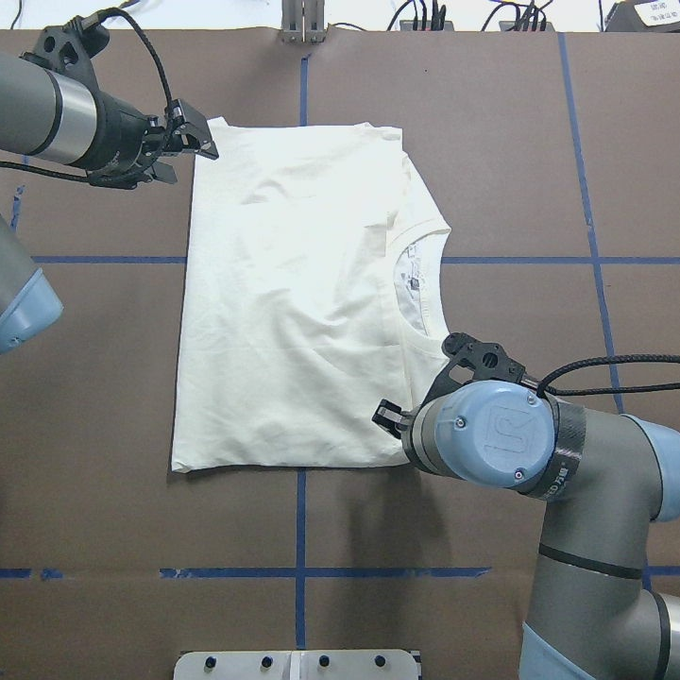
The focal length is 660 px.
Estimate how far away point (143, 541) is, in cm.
76.7
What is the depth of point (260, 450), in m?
0.79
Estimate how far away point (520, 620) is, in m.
0.74
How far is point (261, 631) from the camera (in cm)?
73.6
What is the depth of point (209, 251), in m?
0.88
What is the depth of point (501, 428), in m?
0.47
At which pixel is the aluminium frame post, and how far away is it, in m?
(302, 21), 0.990 m
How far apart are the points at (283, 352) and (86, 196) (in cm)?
37.0
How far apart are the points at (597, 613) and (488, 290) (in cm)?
49.1
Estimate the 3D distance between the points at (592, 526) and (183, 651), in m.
0.47
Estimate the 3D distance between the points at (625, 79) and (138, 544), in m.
0.96
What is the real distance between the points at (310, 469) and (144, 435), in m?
0.21
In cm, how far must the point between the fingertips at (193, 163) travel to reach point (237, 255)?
15.0
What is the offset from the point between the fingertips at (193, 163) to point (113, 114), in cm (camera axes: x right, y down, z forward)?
-4.3, -0.4, -15.5
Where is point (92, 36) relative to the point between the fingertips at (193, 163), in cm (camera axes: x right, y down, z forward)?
-6.5, -7.8, -15.2
